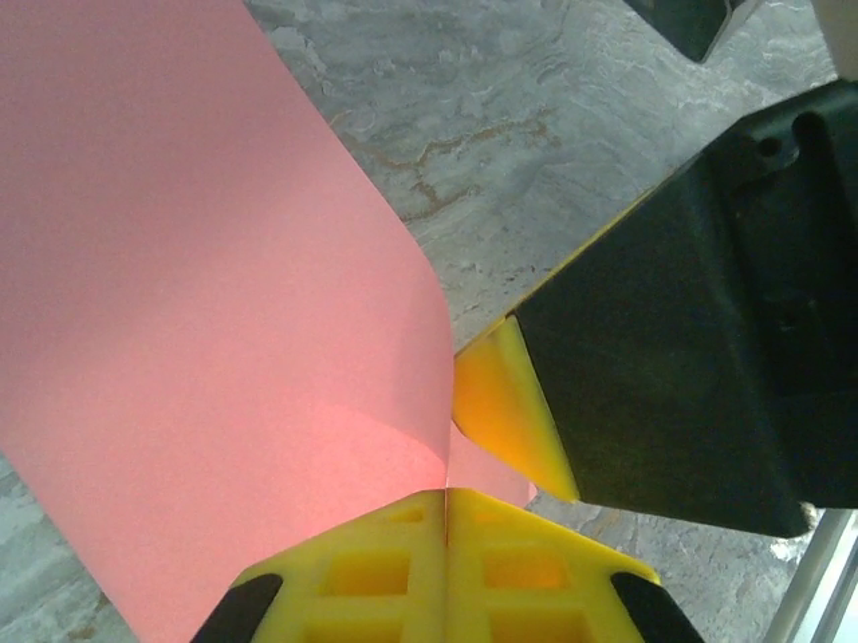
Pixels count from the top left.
Estimate how much forward motion is left before the fingertips draw level with the sheet at (215, 308). Answer in cm. Digits only.
Answer:
5
Which direction, left or right, aligns the end effector with the sheet at (215, 308)?
Answer:
left
How far should the fingers shift up or down, in the wrist frame, to be in line with the sheet at (215, 308)? Answer in cm.
Answer:
up by 2
